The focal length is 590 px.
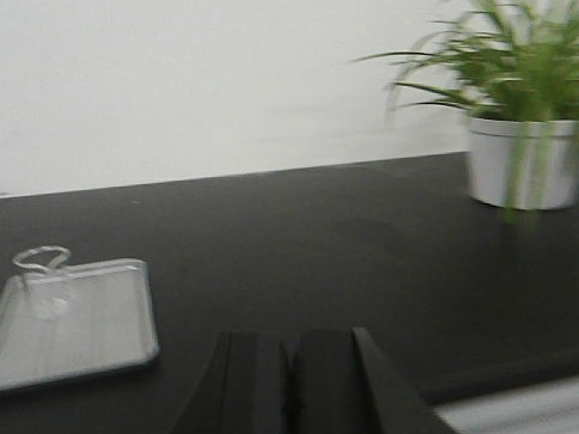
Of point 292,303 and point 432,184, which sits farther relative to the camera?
point 432,184

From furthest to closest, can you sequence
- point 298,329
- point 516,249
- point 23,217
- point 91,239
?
point 23,217 > point 91,239 > point 516,249 > point 298,329

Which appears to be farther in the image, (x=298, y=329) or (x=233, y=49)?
(x=233, y=49)

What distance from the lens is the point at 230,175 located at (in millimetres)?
1135

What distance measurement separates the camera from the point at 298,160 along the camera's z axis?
117.4cm

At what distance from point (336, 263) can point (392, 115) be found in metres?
0.592

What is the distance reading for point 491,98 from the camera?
84.8cm

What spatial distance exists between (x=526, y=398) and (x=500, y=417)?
28 mm

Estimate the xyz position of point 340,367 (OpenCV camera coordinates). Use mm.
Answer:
(9, 26, 103)

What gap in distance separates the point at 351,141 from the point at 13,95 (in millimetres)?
621

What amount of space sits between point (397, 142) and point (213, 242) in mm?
577

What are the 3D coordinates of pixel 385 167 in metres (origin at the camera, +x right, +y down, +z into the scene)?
(0.186, -0.095, 1.146)

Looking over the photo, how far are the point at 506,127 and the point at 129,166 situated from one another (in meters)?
0.653

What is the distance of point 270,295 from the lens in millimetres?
617

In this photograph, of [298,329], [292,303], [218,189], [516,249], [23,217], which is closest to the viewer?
[298,329]

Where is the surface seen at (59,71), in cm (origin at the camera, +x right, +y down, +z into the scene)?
(-39.5, -25.1, 102.3)

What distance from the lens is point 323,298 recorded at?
60.7 centimetres

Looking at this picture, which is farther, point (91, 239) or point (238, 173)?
point (238, 173)

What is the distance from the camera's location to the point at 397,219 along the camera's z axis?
83.9cm

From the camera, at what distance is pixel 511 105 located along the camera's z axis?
0.826 metres

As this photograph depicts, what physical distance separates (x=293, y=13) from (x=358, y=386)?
108.0 cm

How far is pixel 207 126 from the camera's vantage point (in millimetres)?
1110

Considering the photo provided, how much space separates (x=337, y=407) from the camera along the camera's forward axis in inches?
3.68
